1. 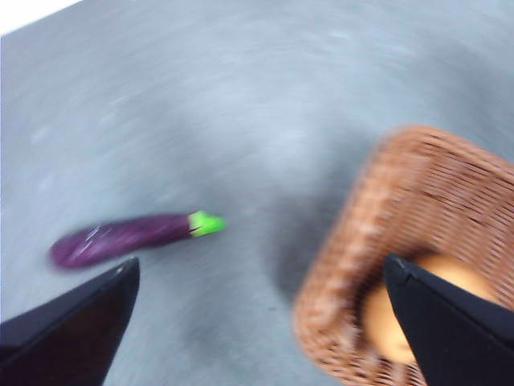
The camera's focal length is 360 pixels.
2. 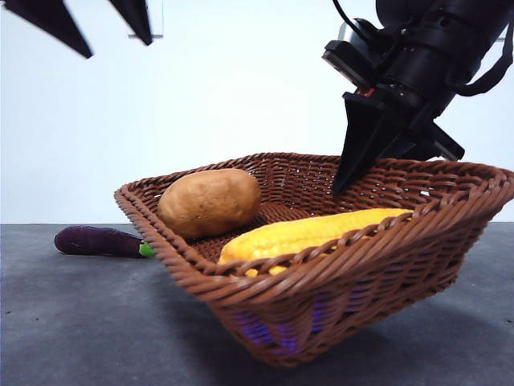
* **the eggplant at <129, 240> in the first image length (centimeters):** 16.0
